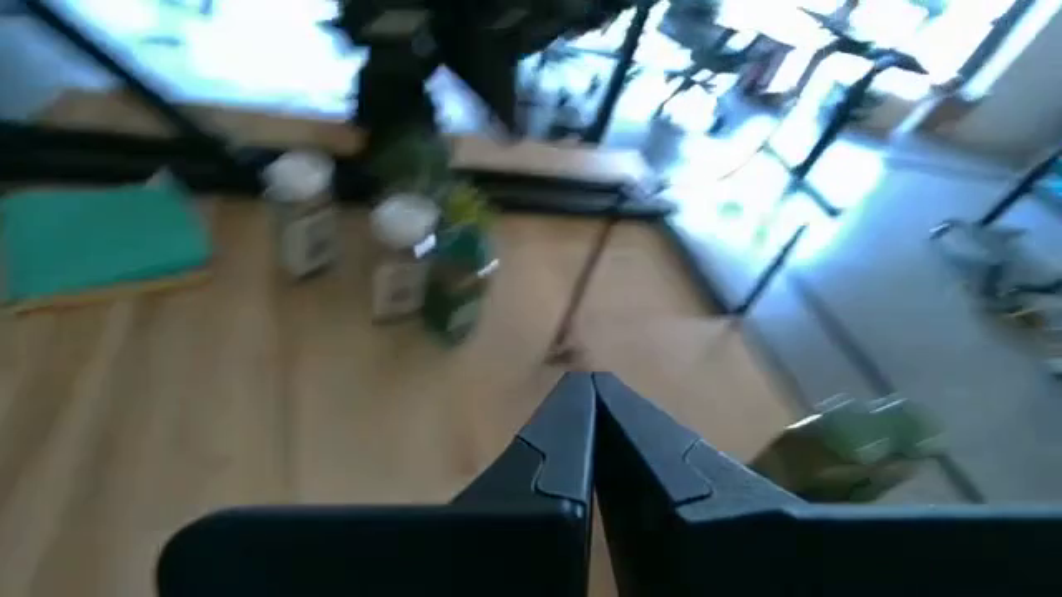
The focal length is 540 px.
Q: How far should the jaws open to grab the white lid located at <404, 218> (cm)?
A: 5.3 centimeters
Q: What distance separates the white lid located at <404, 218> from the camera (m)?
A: 0.433 meters
